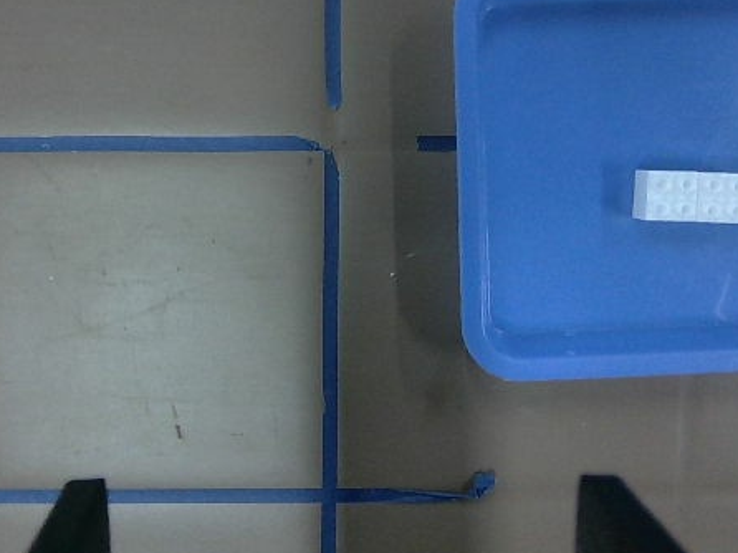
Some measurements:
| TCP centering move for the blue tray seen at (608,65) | 195 mm right / 113 mm up |
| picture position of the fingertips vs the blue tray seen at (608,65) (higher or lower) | lower |
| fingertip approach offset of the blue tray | 358 mm |
